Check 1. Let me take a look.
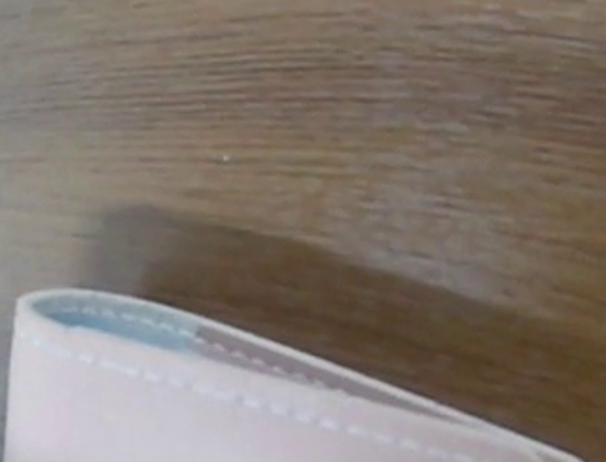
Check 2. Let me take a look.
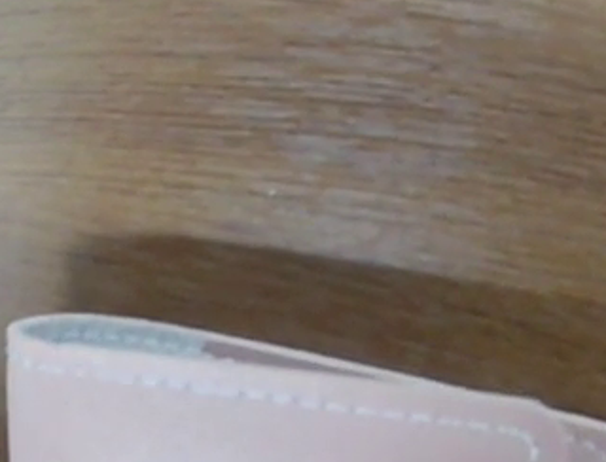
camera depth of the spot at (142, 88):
10.5 cm
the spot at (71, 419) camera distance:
8.7 cm
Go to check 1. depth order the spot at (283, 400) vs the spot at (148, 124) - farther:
The spot at (148, 124)
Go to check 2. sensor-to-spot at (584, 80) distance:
8.9 cm
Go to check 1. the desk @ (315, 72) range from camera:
10.2 cm
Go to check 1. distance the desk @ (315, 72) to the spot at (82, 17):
3.9 cm
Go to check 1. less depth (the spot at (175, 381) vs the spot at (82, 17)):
The spot at (175, 381)
